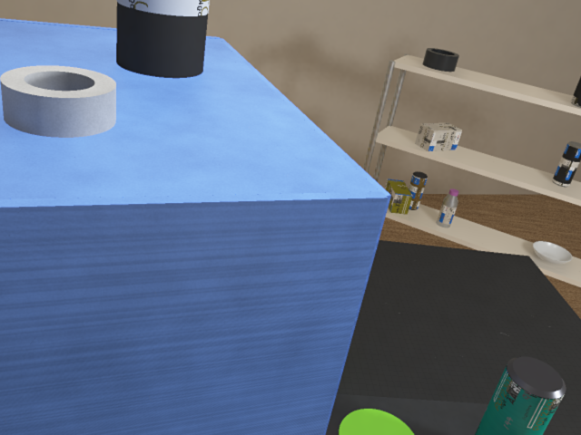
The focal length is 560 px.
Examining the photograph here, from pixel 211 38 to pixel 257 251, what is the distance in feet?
1.034

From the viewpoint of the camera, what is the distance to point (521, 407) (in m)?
0.510

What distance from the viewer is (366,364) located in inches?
27.22

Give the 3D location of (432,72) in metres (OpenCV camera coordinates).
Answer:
(0.439, -0.448, 1.730)

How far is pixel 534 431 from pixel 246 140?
414 mm

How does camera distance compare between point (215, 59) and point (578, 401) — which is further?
point (578, 401)

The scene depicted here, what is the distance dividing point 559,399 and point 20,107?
0.493m

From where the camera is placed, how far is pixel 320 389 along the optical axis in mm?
305

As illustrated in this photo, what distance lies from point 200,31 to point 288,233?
0.624ft

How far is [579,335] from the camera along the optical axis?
822 mm

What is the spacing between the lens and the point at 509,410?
1.705 feet

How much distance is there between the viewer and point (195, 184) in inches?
9.24

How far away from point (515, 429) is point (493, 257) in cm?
50.7

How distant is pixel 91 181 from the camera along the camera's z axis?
22.2 cm

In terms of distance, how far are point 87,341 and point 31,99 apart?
0.360 feet

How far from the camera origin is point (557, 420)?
0.661 metres

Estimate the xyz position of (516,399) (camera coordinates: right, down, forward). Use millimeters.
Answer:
(206, 166, 512)

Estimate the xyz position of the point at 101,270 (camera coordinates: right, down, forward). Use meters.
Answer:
(-0.075, 0.021, 0.220)

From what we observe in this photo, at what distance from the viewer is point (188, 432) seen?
285 millimetres
